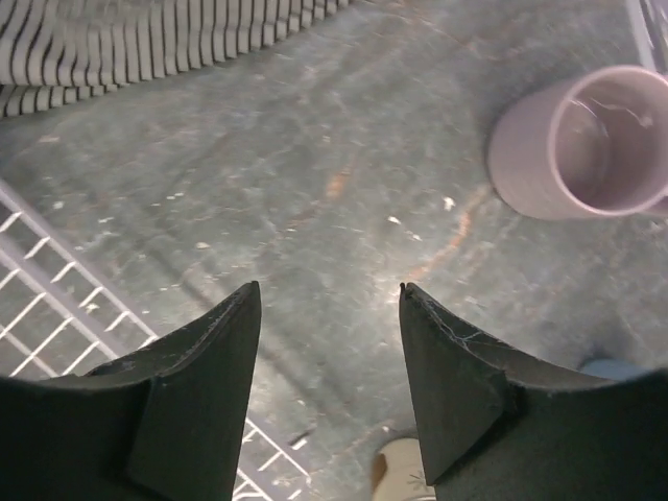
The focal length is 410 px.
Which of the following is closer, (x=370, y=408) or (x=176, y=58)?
(x=176, y=58)

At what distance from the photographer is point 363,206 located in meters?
0.34

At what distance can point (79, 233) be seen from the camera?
33.6 centimetres

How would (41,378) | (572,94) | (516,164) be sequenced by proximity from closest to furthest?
1. (572,94)
2. (516,164)
3. (41,378)

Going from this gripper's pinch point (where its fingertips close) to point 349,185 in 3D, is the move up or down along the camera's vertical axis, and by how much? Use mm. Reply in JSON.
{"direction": "up", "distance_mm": 71}

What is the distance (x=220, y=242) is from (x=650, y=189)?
0.31 meters

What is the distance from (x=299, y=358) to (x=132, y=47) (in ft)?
0.91

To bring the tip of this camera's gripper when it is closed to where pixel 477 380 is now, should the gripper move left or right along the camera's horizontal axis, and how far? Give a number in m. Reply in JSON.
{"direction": "right", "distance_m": 0.028}

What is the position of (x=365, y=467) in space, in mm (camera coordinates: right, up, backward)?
(29, -195, -367)

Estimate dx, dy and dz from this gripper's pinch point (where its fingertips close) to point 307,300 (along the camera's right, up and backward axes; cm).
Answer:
(-2.1, -2.4, -19.7)

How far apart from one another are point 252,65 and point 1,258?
21.7cm

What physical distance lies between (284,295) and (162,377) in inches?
10.91

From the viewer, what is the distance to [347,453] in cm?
36.5

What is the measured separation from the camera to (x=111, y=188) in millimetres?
332

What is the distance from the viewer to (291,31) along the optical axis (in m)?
0.31

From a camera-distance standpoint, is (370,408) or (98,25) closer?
(98,25)

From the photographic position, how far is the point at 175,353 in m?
0.09

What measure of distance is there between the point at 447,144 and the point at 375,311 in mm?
151

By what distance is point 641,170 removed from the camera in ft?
0.92

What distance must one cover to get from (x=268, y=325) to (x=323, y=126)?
17.1cm

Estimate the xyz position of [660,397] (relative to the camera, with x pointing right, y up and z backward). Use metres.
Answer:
(0.030, -0.014, -0.038)

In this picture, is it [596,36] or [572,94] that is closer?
[572,94]

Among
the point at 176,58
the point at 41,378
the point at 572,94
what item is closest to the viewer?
the point at 572,94

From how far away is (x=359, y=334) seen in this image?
35.1cm

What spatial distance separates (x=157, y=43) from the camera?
303 millimetres

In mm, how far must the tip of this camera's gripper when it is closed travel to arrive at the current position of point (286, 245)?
196

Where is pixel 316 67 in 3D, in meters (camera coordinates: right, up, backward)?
(-0.014, 0.147, -0.323)
